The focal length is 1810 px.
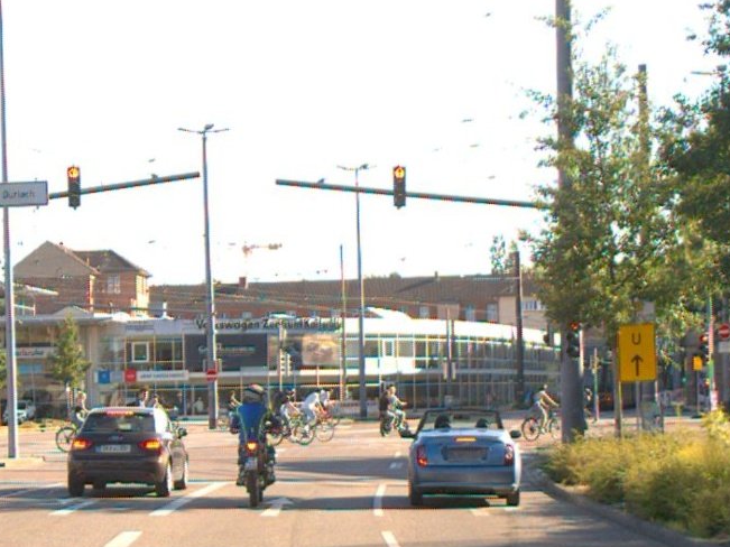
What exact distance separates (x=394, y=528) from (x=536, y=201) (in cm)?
1110

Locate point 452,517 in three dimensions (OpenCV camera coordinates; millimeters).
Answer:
(1163, 3085, 24237)

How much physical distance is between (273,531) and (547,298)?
10457mm

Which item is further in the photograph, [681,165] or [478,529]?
[478,529]

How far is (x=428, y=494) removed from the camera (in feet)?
98.1

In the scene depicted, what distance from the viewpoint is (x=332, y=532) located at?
21378 millimetres

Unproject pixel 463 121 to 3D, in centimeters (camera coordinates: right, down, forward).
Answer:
(209, -311, 3998)

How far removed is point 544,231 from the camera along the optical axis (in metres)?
32.2

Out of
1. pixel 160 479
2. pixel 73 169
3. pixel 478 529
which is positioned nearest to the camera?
pixel 478 529

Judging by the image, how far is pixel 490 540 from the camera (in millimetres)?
20314

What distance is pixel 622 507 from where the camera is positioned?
24.4m

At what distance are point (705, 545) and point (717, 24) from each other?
5.26 metres

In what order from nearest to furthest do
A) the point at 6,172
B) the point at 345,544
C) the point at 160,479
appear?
the point at 345,544 → the point at 160,479 → the point at 6,172

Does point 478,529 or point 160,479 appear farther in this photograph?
point 160,479

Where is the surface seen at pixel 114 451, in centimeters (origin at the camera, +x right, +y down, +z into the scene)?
(-401, 271, 2889)

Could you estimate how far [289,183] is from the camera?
127 ft

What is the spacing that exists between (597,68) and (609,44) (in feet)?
1.39

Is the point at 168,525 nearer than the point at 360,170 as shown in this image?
Yes

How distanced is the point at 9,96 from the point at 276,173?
8115 mm

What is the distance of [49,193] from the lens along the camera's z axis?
3812 centimetres

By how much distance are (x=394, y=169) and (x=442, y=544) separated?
19.7 meters

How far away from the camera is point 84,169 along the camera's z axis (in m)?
38.3

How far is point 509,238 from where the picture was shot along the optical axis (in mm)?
31541
